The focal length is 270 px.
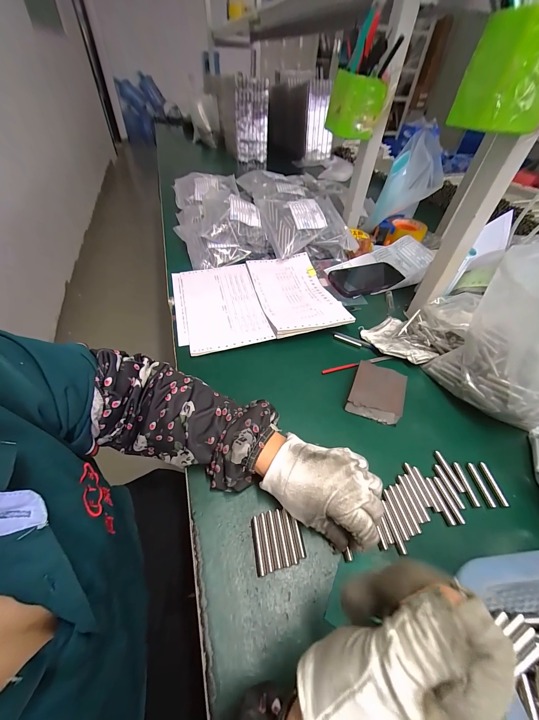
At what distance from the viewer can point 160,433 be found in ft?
0.962

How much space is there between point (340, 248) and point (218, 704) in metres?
0.707

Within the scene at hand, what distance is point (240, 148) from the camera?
56.61 inches

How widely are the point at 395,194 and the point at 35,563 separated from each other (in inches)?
32.12

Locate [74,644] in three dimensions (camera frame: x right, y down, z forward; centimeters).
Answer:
(-12.6, 18.4, 17.5)

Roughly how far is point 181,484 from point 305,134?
1.905 m

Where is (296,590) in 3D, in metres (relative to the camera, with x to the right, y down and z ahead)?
(0.025, 0.207, 0.243)

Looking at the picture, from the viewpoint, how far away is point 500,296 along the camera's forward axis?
0.310 meters

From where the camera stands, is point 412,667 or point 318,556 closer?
point 412,667

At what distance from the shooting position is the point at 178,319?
19.06 inches

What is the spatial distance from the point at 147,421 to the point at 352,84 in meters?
0.615

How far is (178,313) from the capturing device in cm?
49.5

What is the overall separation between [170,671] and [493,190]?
28.26 inches

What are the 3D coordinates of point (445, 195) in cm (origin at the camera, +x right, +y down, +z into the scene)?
(65.3, -60.9, 100.2)

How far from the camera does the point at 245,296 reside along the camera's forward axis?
1.779ft

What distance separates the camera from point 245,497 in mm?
292

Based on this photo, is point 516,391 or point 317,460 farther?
point 516,391

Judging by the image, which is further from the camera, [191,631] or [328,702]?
[191,631]

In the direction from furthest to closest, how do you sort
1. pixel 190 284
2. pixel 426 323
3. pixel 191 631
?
pixel 190 284 > pixel 426 323 > pixel 191 631

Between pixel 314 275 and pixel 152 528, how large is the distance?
1.799ft

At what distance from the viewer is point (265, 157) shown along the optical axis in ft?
4.917

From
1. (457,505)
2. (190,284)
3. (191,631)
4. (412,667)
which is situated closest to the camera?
(412,667)

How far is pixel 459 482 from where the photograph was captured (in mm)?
312
